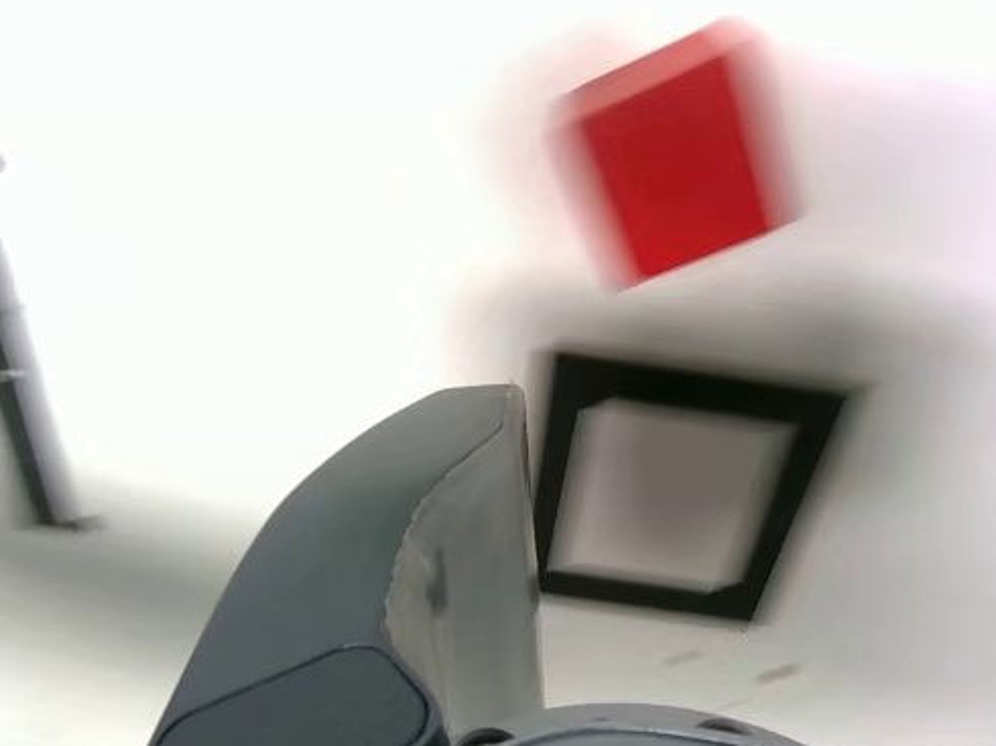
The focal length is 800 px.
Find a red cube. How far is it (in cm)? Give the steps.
Pixel: (675, 155)
Opposite edges: (590, 185), (761, 122)
Span in the image = √((761 − 590)² + (185 − 122)²) = 182 px
True span ≈ 3.7 cm
Depth = focal length × true span ÷ span in the image = 800 × 3.7 ÷ 182 = 16.3 cm
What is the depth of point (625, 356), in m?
0.242
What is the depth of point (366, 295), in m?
0.238
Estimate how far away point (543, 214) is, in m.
0.219
